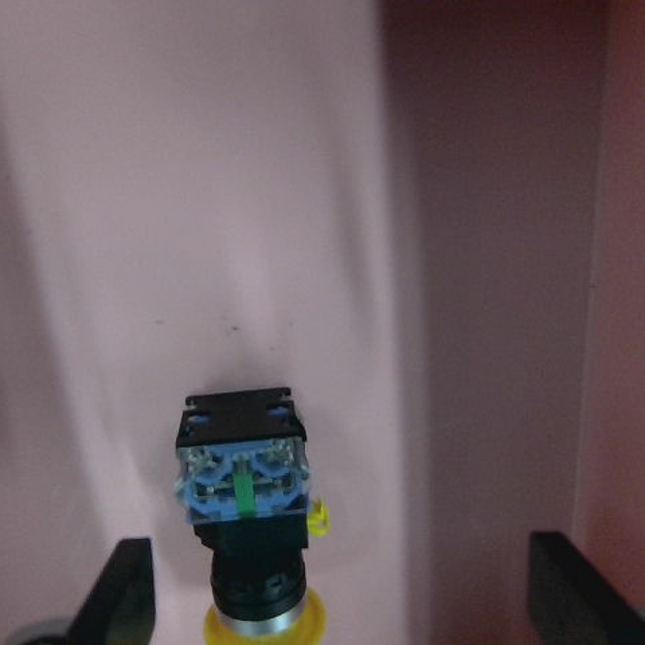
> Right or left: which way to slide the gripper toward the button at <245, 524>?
Pretty sure it's left.
